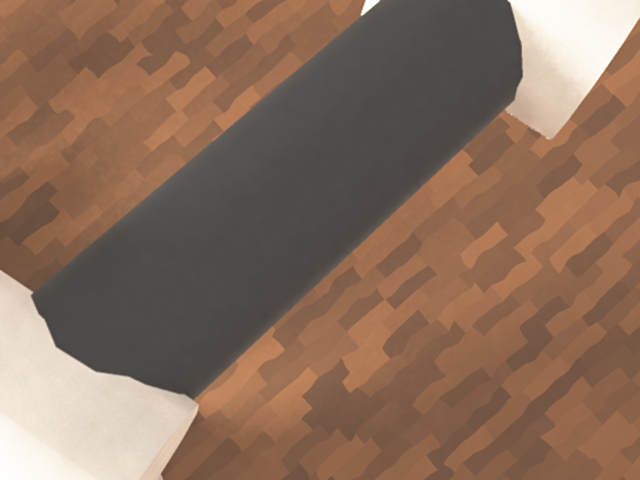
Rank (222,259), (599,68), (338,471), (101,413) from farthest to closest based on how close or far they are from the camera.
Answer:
(338,471) → (599,68) → (222,259) → (101,413)

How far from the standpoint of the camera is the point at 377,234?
882 millimetres

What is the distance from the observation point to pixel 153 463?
1.648ft

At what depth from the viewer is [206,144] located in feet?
2.913

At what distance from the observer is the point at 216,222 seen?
53.5 centimetres

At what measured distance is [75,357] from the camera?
1.661 feet

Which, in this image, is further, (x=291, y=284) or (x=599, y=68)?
(x=599, y=68)

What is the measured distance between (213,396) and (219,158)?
0.346m

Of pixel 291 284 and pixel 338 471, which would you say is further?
pixel 338 471

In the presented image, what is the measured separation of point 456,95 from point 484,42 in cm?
3.0

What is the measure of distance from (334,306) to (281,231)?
337 millimetres

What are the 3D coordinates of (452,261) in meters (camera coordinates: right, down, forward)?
(0.094, 0.015, 0.880)

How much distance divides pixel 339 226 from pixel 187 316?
0.274ft

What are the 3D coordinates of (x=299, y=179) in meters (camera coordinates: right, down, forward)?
(-0.009, -0.027, 0.547)

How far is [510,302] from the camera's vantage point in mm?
877

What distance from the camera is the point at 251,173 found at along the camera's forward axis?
54.5 cm

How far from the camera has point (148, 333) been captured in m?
0.516

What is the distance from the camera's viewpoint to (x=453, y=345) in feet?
2.864

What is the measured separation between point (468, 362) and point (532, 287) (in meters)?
0.070

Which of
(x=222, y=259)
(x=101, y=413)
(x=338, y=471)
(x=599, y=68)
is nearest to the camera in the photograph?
(x=101, y=413)

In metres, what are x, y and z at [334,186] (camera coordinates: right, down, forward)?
(0.006, -0.024, 0.554)

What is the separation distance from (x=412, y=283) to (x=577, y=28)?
0.321m

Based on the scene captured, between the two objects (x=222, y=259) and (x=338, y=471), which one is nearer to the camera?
(x=222, y=259)
